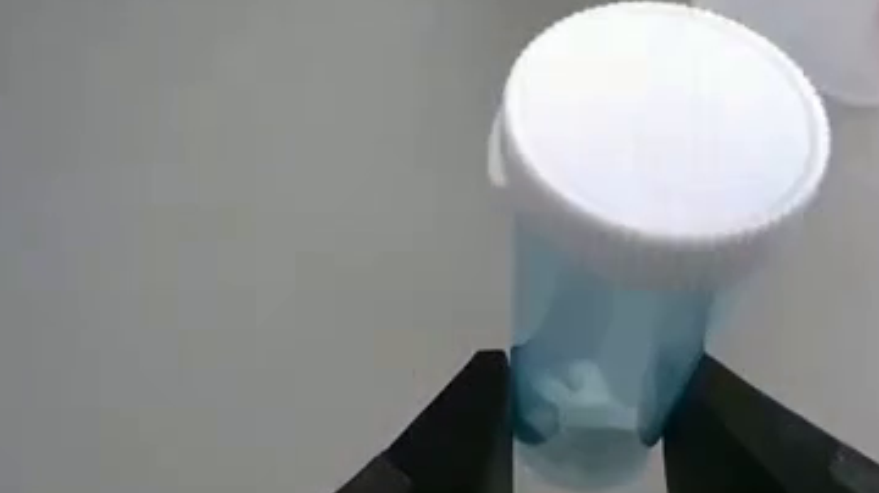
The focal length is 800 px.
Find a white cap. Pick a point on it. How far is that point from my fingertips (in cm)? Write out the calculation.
Where the fingertips would meet: pixel (602, 389), depth ≈ 10.9 cm
White cap: pixel (662, 140), depth ≈ 5.7 cm
Forward = object depth - fingertip depth = 5.7 - 10.9 = -5.2 cm
Right of the fingertips ≈ -0.1 cm
Down from the fingertips ≈ -2.7 cm
Straight-line distance = √(forward² + right² + down²) = √((-5.2)² + (-0.1)² + (-2.7)²) = 5.9 cm
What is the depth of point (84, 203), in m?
0.308
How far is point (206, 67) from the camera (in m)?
0.362
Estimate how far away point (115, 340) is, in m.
0.269
